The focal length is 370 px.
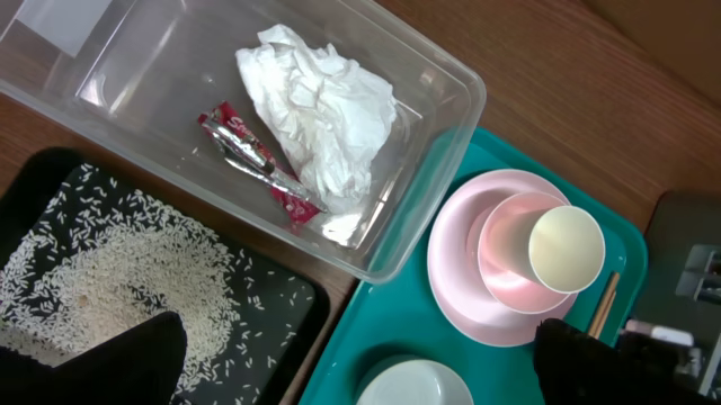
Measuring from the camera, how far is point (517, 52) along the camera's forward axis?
41.3cm

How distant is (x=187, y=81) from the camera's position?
337 mm

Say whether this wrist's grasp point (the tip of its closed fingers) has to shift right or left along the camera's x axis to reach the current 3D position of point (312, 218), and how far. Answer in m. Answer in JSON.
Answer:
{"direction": "left", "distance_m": 0.048}

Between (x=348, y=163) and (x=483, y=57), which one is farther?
(x=483, y=57)

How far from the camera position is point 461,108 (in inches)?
12.17

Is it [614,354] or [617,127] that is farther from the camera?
[617,127]

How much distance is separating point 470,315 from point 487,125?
20.8cm

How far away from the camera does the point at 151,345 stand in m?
0.080

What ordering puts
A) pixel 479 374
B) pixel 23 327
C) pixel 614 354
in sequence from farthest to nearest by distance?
pixel 479 374 → pixel 23 327 → pixel 614 354

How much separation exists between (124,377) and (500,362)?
16.25 inches

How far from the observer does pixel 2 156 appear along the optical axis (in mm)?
310

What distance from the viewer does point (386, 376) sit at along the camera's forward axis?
37.0 cm

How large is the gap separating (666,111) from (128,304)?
64.1 cm

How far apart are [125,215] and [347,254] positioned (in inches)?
8.11

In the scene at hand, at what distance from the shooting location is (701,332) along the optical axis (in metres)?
0.355

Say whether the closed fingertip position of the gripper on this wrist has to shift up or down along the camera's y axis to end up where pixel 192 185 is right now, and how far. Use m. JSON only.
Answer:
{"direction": "up", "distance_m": 0.047}

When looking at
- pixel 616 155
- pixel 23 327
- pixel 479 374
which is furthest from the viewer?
pixel 616 155

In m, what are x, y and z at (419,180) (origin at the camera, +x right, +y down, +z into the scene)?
(0.057, -0.024, 0.368)

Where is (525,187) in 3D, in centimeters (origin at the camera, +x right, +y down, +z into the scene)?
(17.7, -1.8, 39.7)

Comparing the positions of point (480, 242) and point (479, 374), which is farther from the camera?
point (479, 374)

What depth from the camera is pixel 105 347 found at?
7.1 cm

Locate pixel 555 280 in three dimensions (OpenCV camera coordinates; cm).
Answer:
(16.9, 6.7, 31.7)

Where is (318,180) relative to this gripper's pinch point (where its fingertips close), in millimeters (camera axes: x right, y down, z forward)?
(-38, -54, 224)

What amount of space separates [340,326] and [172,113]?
0.840 feet

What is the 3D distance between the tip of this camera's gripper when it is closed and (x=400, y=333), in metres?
0.304

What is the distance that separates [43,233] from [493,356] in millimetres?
454

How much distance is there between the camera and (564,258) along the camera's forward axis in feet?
1.077
